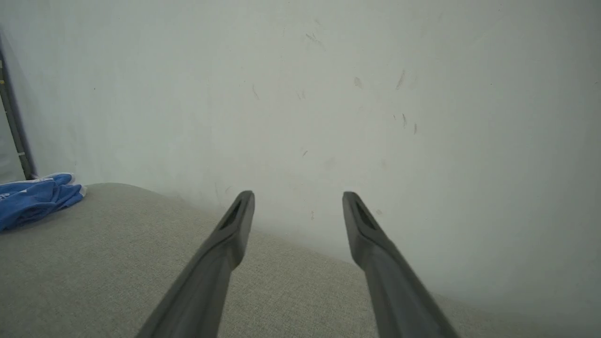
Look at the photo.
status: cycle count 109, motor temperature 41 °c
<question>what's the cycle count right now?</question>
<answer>109 cycles</answer>
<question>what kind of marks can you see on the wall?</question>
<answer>small scattered dark scuffs</answer>
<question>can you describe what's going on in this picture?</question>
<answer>two dark gripper fingers point forward over a grey-brown, speckled surface with a pale, scuffed wall behind it. a crumpled piece of blue fabric lies at the left edge. the rest of the surface looks empty.</answer>
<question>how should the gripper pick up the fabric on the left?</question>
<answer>pinch a raised fold near the top and lift slowly so it doesn't snag or drag.</answer>
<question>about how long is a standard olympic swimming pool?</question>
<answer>50 metres</answer>
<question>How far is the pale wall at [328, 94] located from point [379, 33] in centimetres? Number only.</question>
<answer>10.8</answer>
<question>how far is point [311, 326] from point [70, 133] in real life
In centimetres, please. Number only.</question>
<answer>113.9</answer>
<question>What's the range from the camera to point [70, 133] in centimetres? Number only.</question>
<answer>87.8</answer>
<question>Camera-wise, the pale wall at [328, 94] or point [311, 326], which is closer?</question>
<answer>point [311, 326]</answer>
